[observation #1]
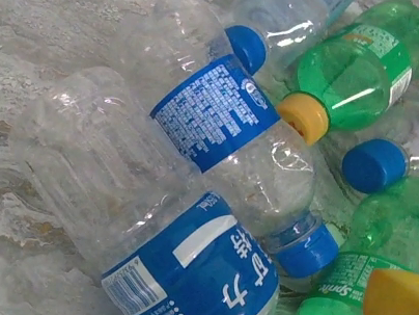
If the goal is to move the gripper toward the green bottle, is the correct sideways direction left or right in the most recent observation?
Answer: right
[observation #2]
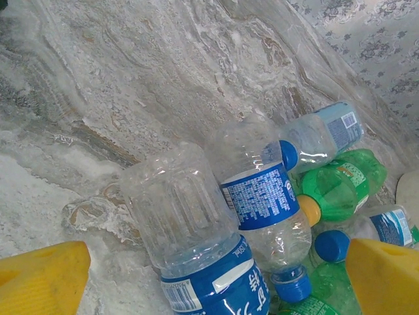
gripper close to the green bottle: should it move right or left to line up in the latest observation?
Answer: right
